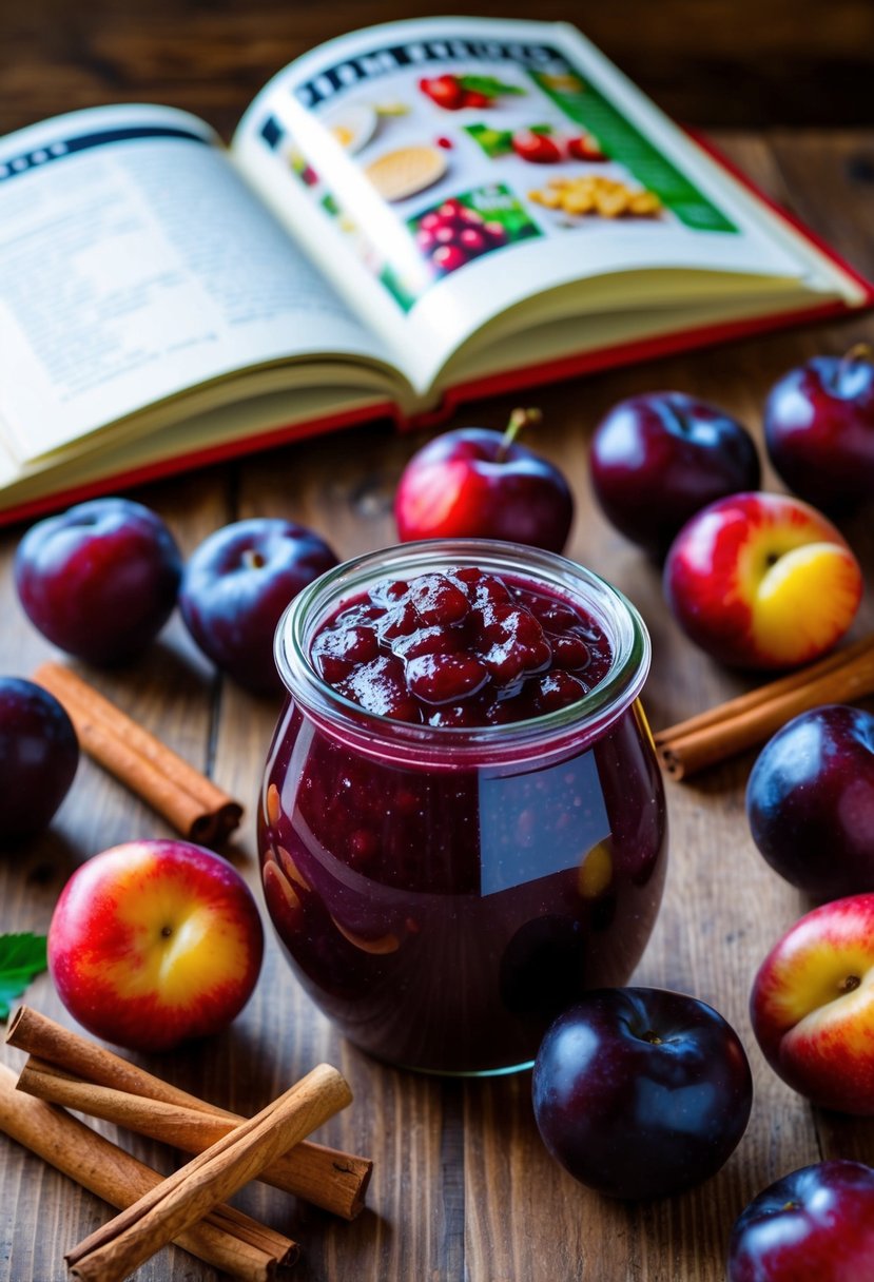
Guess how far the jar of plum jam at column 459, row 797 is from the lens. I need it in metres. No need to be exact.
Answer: 0.48 metres or so.
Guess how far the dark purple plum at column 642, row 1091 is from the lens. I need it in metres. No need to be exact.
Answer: 0.47 metres or so.
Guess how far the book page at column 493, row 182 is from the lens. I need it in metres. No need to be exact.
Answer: 0.79 metres or so.
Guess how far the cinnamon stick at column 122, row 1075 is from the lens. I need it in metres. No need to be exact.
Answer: 0.51 metres or so.
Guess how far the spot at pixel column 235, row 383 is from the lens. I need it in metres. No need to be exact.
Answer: 0.72 metres or so.
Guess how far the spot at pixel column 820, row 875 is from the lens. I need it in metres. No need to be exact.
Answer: 0.55 metres or so.
